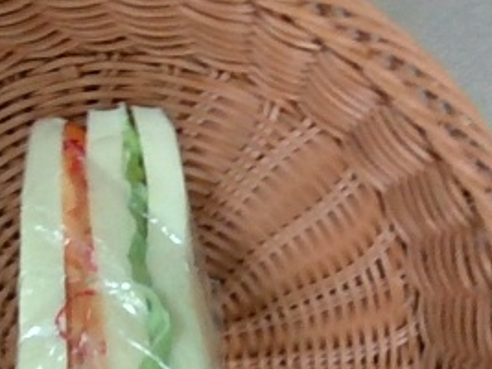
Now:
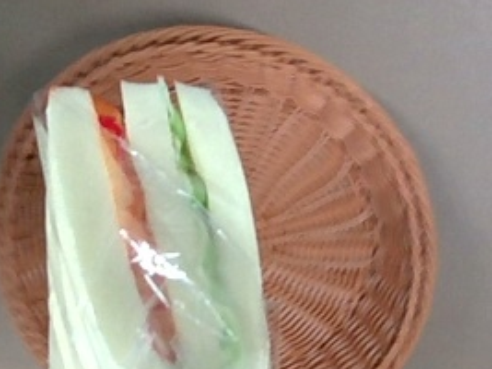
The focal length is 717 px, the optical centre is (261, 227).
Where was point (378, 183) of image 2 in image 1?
[445, 281]
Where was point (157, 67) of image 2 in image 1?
out of view
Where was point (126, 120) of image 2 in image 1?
moved
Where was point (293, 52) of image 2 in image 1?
out of view
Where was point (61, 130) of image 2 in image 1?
moved
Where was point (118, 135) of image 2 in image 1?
moved
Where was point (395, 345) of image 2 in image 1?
out of view
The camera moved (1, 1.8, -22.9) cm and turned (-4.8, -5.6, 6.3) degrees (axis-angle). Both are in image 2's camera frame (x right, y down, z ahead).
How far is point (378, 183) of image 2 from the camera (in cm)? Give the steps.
Match in image 1: (445, 281)
Lens distortion: small
Without the rotation = (445, 281) rotated by (4.8, 5.6, -6.3) degrees = (523, 197)
Parallax in x = 523 - 378 = 145 px
Pixels from centre = 523 - 261 = 262 px
Depth = (focal length * move right - pixels from centre * move ahead) / parallax = (717 * 1 - 262 * (-22.9)) / 145 = (717 - (-5999.8)) / 145 = 6716.8 / 145 = 46.3 cm
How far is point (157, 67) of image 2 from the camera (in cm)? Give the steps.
Match in image 1: out of view, so can't triangulate
Depth by eye ~ 44.2 cm
